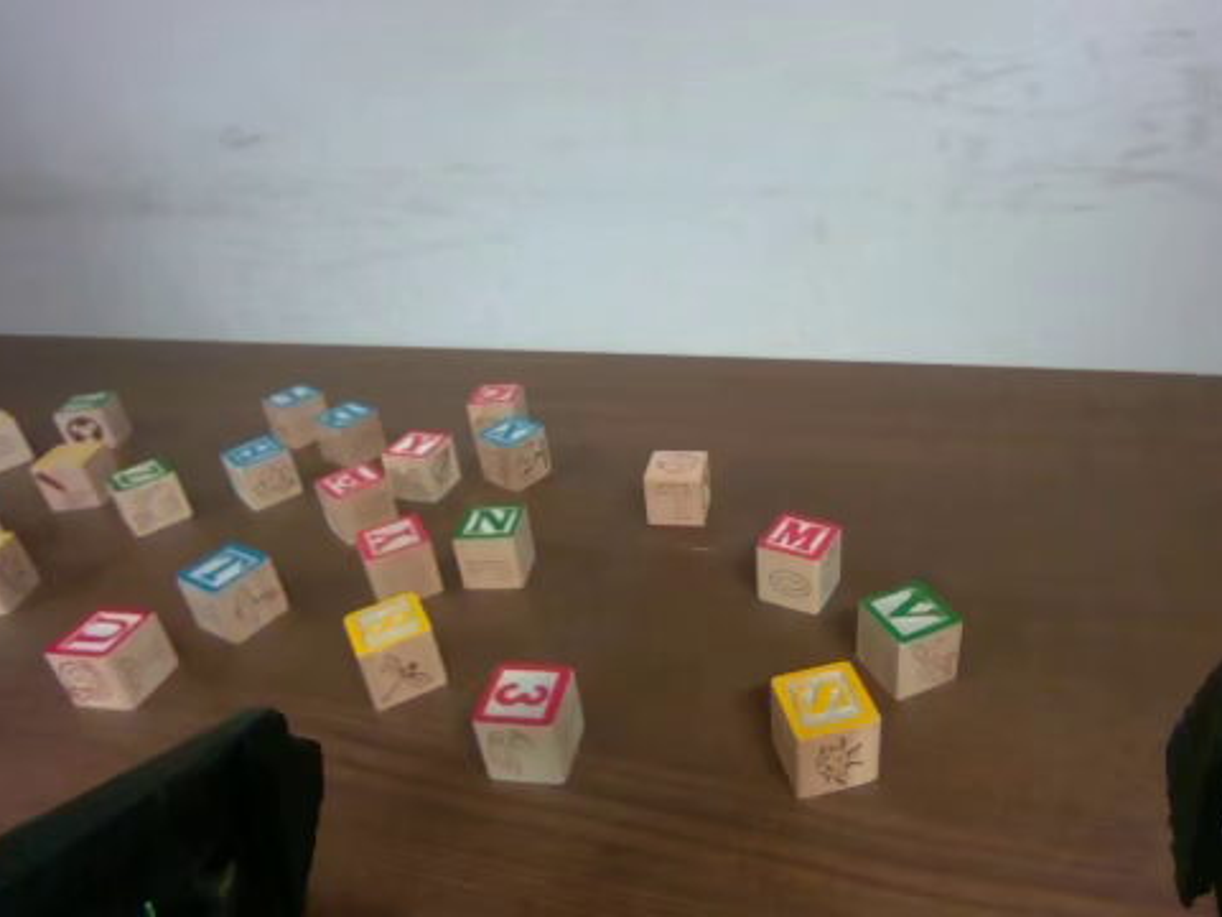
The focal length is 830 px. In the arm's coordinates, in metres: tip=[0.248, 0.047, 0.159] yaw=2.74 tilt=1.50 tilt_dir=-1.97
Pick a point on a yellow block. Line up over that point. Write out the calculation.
Yellow block: at (823, 699)
Where the gripper would land: below the picture
Gap right in the picture: about 0.032 m
Gap up in the picture: about 0.146 m
Picture right, in the arm's axes = (cos(yaw), sin(yaw)) = (cos(2.74), sin(2.74)) = (-0.920, 0.391)
Picture up, in the arm's axes = (-sin(yaw), cos(yaw)) = (-0.391, -0.920)
Move = gap right * picture right + gap up * picture up = 0.032 * (-0.920, 0.391) + 0.146 * (-0.391, -0.920) = (-0.087, -0.122) m
Goal = tip + move = (0.248, 0.047) + (-0.087, -0.122) = (0.161, -0.075) m
Length of the move = sqrt((-0.087)^2 + (-0.122)^2) = 0.150 m
Lined up to begin with (within 0.02 m)? 0.150 >= 0.02, so no
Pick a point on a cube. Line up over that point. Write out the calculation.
Cube: at (110, 661)
Where the gripper would land: below the picture
Gap right in the picture: about -0.254 m
Gap up in the picture: about 0.187 m
Picture right, in the arm's axes = (cos(yaw), sin(yaw)) = (cos(2.74), sin(2.74)) = (-0.920, 0.391)
Picture up, in the arm's axes = (-sin(yaw), cos(yaw)) = (-0.391, -0.920)
Move = gap right * picture right + gap up * picture up = -0.254 * (-0.920, 0.391) + 0.187 * (-0.391, -0.920) = (0.161, -0.271) m
Goal = tip + move = (0.248, 0.047) + (0.161, -0.271) = (0.409, -0.224) m
Length of the move = sqrt(0.161^2 + (-0.271)^2) = 0.315 m
Lined up to begin with (within 0.02 m)? 0.315 >= 0.02, so no
